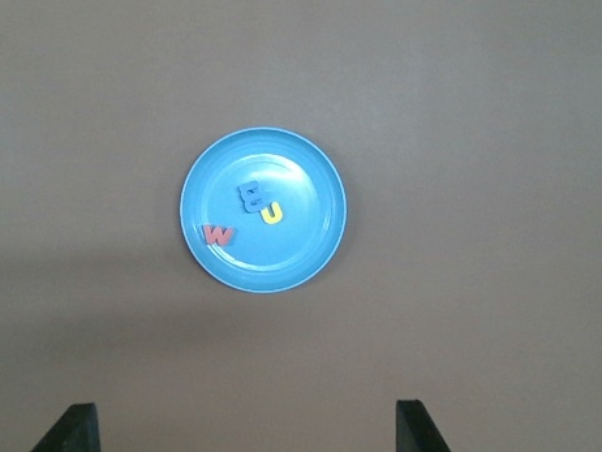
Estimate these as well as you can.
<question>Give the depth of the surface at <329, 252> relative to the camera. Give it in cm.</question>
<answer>Approximately 61.2 centimetres</answer>
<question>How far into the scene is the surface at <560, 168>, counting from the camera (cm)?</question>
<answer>Approximately 64.7 centimetres</answer>
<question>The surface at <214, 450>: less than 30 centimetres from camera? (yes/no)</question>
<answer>No</answer>
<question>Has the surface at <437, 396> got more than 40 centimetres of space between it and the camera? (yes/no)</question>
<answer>Yes</answer>
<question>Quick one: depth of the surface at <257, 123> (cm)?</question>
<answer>Approximately 61.2 centimetres</answer>
